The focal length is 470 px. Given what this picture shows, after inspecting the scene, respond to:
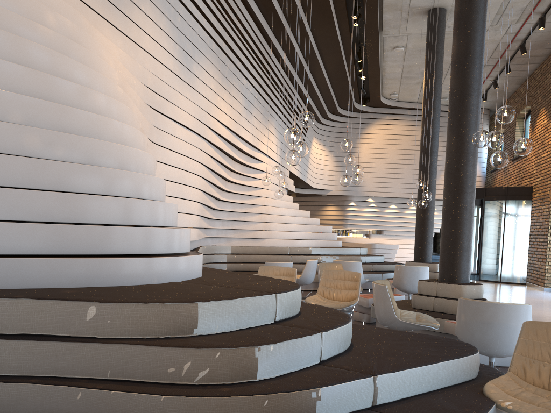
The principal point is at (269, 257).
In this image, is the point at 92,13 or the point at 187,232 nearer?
the point at 187,232

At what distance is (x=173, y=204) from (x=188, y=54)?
3.35 meters

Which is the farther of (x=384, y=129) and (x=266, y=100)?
(x=384, y=129)

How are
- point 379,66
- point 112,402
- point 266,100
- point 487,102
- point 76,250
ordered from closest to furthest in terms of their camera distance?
point 112,402
point 76,250
point 266,100
point 379,66
point 487,102

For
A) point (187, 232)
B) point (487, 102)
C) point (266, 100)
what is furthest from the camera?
point (487, 102)

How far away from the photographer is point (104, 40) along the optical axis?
407 cm

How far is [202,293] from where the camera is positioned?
253cm

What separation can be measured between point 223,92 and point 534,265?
10.0 metres

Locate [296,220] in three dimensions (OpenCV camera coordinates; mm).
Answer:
(637, -894, 11283)

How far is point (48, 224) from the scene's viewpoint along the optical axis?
103 inches

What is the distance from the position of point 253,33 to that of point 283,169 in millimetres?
3673

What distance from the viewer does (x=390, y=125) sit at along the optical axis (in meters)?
17.8

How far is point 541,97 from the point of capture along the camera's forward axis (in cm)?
1296

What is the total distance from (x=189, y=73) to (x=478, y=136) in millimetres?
3546

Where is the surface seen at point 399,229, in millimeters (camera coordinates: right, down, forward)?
(5255, -1133, 19247)

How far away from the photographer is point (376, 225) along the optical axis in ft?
64.3

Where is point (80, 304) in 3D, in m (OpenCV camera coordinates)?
(-0.87, 0.22, 2.19)

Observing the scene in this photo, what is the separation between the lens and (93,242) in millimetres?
2764

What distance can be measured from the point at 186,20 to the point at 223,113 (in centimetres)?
165

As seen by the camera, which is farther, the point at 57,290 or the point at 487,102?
the point at 487,102

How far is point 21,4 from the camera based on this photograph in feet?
9.74

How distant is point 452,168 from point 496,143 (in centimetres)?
136

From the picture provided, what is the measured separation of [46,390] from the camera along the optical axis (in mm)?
2100
